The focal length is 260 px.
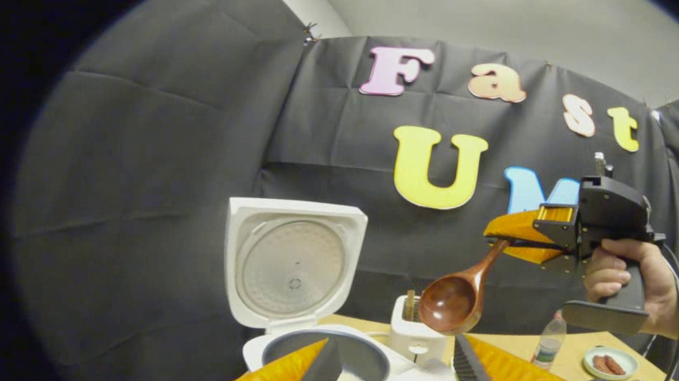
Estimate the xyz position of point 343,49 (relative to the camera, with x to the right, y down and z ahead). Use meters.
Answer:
(-0.024, -0.791, 1.102)

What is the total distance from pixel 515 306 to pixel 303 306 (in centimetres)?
78.0

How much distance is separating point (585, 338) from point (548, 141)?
890mm

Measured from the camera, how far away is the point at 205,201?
0.779 meters

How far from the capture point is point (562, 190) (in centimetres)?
68.8

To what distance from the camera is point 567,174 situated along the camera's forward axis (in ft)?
2.280

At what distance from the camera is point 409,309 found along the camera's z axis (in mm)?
524

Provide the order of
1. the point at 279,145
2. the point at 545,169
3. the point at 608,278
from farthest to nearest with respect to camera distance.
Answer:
the point at 279,145 → the point at 545,169 → the point at 608,278

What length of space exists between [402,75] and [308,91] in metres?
0.408

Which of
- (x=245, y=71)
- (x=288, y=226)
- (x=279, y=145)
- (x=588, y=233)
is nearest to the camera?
(x=588, y=233)

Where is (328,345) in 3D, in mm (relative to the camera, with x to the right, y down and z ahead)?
(-11, 100, 125)

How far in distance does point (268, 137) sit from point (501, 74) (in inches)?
40.42

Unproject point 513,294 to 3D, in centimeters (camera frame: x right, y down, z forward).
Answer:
(61.3, 41.4, 69.6)

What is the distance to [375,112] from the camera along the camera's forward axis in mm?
983

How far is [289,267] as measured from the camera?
40.9 cm

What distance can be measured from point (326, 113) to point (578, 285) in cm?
127.6

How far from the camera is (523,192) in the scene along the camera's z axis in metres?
0.756

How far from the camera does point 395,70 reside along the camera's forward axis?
39.53 inches

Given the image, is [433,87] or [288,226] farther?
[433,87]

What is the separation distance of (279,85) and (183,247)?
2.653ft

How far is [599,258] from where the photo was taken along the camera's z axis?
0.459 ft

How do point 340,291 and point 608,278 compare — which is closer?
point 608,278

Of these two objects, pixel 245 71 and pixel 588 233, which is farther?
pixel 245 71
